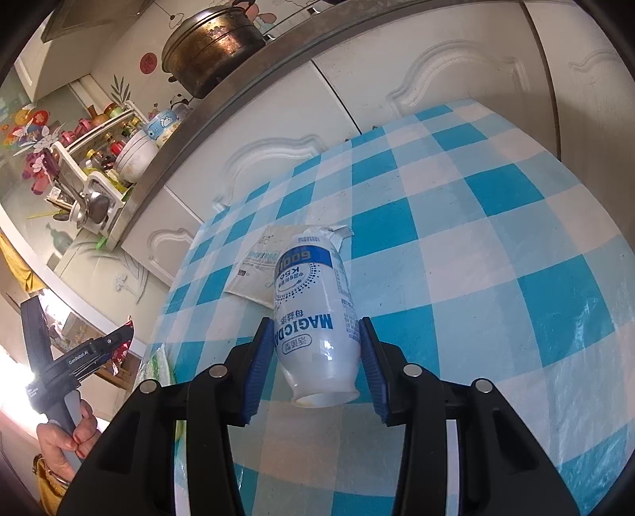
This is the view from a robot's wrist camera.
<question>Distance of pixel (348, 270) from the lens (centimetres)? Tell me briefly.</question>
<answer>19.2 cm or so.</answer>
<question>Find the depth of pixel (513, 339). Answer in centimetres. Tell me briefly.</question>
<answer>Approximately 9.3 cm.</answer>
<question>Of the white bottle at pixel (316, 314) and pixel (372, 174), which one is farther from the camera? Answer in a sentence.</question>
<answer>Pixel (372, 174) sits farther back.</answer>
